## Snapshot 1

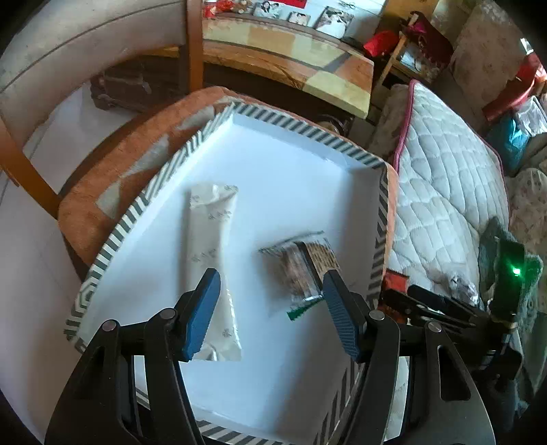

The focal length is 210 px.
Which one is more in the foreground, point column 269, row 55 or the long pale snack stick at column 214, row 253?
The long pale snack stick at column 214, row 253.

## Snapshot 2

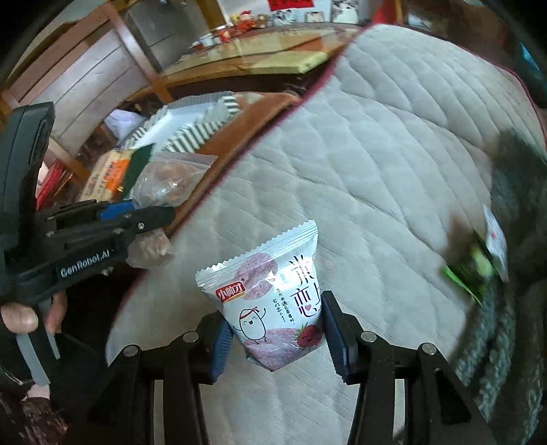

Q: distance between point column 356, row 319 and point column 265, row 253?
52 mm.

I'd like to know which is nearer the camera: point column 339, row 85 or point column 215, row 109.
Point column 215, row 109.

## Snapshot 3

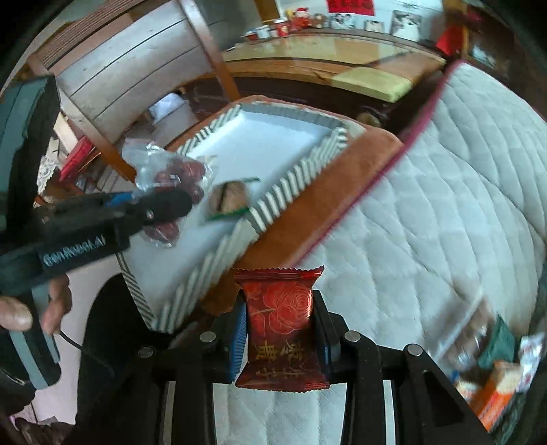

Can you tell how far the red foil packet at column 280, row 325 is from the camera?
95 mm.

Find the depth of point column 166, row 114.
1684 mm.

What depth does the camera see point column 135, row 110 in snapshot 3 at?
319 mm.

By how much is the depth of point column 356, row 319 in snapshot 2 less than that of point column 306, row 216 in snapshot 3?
143 mm.

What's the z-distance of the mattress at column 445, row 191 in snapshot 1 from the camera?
368 mm.

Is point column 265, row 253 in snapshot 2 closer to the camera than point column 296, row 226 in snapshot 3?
Yes.

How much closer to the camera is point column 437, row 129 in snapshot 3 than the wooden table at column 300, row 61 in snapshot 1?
228 mm.

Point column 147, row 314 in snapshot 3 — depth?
181 mm.

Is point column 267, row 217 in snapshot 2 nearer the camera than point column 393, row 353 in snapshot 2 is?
No.

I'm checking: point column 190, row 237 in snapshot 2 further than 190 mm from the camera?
Yes.

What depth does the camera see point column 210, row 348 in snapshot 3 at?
71 mm.

